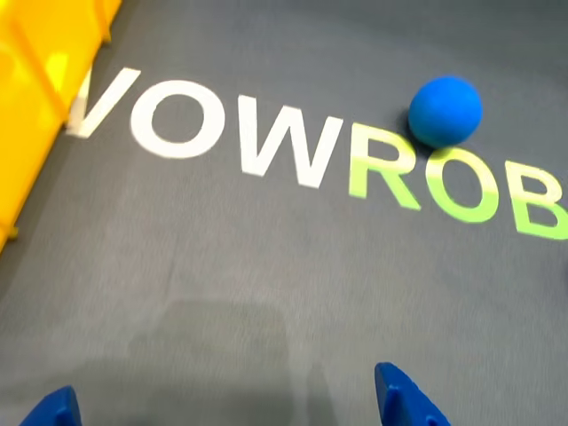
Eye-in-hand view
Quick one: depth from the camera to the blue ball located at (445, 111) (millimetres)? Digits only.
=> 148
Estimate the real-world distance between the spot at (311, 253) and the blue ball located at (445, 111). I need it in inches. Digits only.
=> 3.7
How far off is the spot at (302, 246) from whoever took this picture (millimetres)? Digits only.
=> 132
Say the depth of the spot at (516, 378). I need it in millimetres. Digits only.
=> 125
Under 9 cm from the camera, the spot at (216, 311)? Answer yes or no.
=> No.
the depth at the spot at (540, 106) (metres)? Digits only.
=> 0.205
